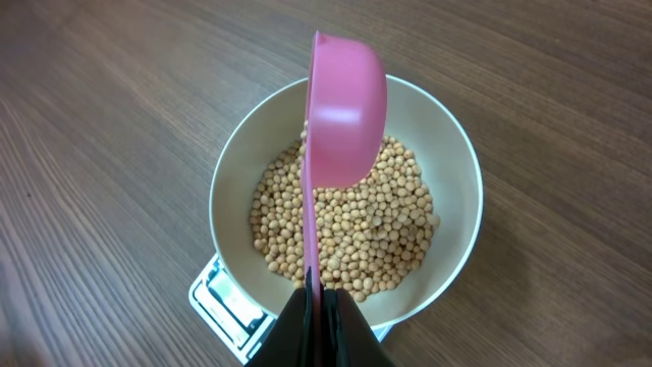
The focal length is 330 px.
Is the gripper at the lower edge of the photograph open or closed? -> Closed
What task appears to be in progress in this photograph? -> Scooping round beige beans or grains
Give me the range from the camera to the pink scoop at (345, 112). Round it. Reply in plain English. -> 0.12 m or so.
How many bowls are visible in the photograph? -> One
